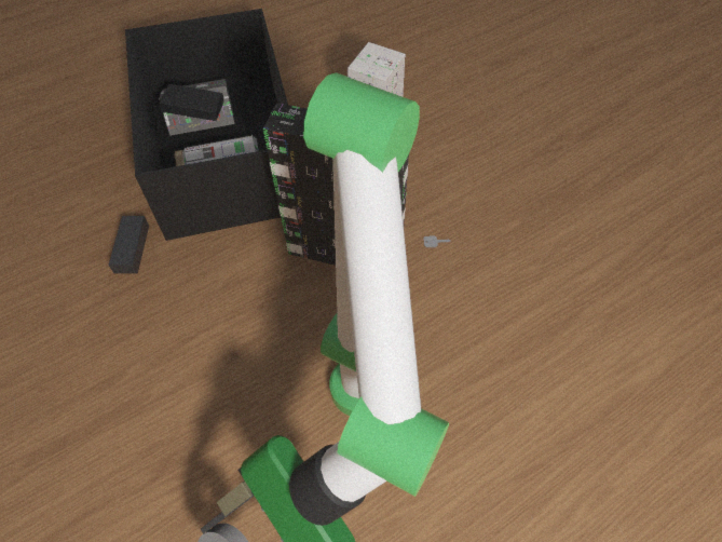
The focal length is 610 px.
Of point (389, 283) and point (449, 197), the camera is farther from point (449, 197).
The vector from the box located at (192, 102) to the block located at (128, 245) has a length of 29.1 centimeters.
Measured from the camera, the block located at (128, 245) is 106.3 centimeters away.
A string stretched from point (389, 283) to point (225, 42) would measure 91.9 centimeters.
